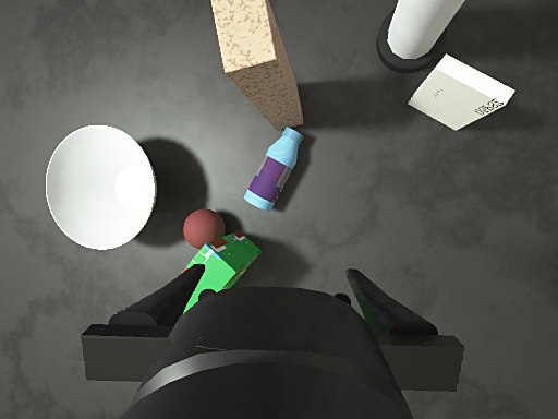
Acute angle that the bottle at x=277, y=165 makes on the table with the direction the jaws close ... 64 deg
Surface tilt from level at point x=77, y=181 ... 57 deg
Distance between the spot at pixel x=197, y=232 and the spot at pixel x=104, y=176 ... 214 mm
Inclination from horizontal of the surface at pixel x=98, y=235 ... 60 deg
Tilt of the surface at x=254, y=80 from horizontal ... 90 deg
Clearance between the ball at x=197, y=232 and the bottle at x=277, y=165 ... 49 mm
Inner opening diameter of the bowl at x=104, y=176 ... 180 mm
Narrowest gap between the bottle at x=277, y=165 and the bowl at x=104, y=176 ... 128 mm
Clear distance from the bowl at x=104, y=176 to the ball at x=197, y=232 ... 49 mm
